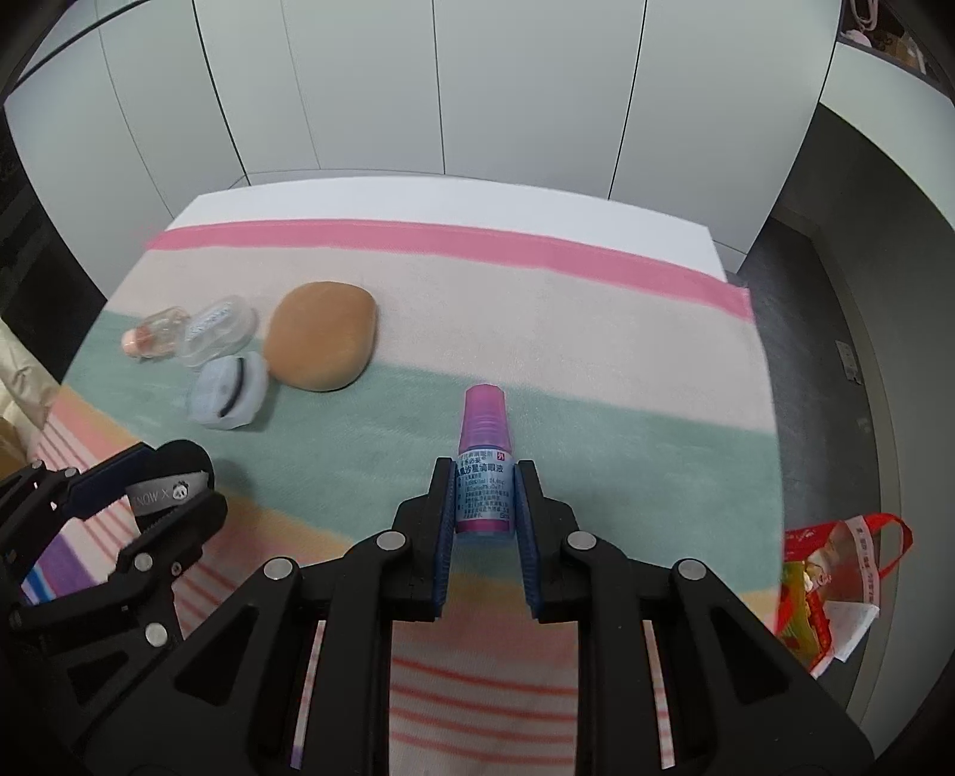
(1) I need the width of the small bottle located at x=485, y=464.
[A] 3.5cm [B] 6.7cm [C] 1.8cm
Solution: [C]
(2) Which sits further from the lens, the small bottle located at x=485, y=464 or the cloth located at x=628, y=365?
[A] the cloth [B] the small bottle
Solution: [A]
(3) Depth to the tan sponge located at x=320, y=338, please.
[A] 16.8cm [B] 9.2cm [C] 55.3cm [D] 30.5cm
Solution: [A]
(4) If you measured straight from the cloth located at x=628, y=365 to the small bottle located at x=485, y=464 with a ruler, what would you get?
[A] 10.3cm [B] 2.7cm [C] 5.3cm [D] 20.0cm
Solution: [A]
